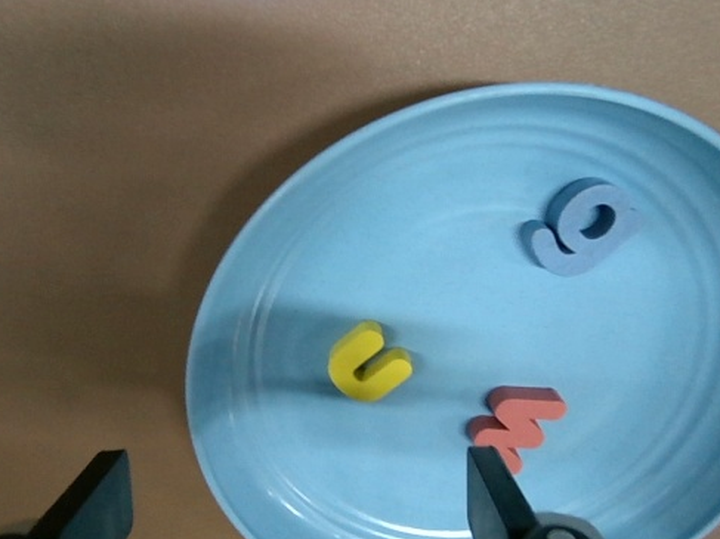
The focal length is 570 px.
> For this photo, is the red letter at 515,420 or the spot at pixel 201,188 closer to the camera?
the spot at pixel 201,188
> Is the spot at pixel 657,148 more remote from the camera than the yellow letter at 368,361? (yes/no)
no
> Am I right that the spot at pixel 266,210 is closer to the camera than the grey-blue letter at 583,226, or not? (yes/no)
yes
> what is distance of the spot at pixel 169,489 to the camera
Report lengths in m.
0.219 m
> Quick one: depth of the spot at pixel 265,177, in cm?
17.5 cm
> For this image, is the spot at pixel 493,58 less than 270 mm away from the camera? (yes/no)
yes
